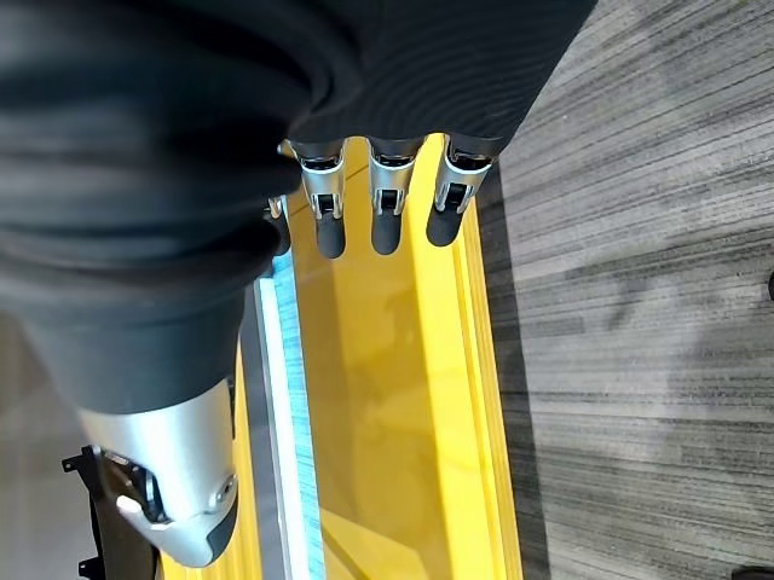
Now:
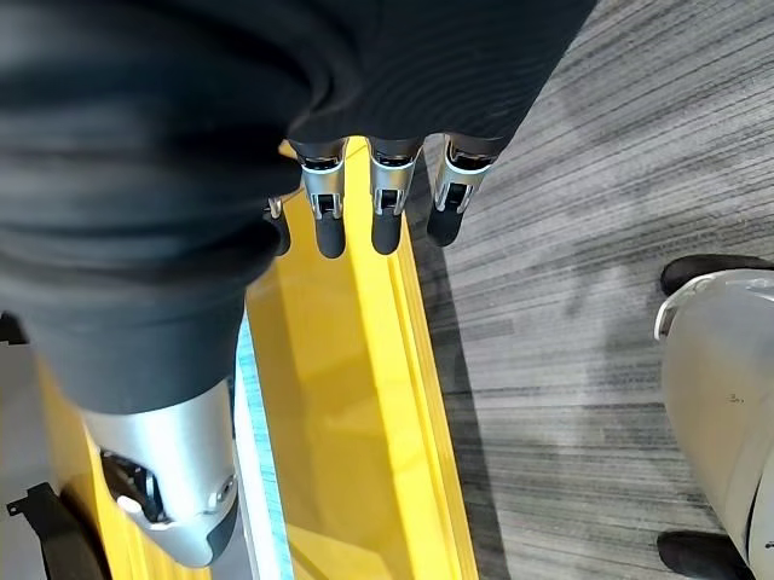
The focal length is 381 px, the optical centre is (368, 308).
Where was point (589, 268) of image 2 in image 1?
[682, 265]
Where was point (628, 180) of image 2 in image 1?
[737, 168]
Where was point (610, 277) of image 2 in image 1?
[706, 276]
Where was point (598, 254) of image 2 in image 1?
[694, 250]
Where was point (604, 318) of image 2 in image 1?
[694, 322]
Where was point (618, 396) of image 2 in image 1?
[703, 411]
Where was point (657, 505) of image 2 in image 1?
[735, 535]
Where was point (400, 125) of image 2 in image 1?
on the gripper
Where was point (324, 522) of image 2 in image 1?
[360, 510]
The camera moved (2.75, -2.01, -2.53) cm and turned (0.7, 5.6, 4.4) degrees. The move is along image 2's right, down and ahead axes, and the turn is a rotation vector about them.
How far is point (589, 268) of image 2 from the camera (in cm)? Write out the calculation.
In image 1: (682, 265)
Lens distortion: small
With the camera's turn undone = (682, 265) rotated by (-0.7, -5.6, -4.4) degrees = (620, 252)
Disparity in x = 620 - 589 = 31 px
Pixels from centre = 620 - 368 = 252 px
Depth = (focal length × move right - pixels from centre × move ahead) / disparity = (381 × 2.75 - 252 × (-2.53)) / 31 = (1047.75 - (-637.56)) / 31 = 1685.31 / 31 = 54.4 cm
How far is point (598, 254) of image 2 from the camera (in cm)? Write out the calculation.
In image 1: (694, 250)
Lens distortion: small
With the camera's turn undone = (694, 250) rotated by (-0.7, -5.6, -4.4) degrees = (629, 237)
Disparity in x = 629 - 598 = 31 px
Pixels from centre = 629 - 368 = 261 px
Depth = (focal length × move right - pixels from centre × move ahead) / disparity = (381 × 2.75 - 261 × (-2.53)) / 31 = (1047.75 - (-660.33)) / 31 = 1708.08 / 31 = 55.1 cm
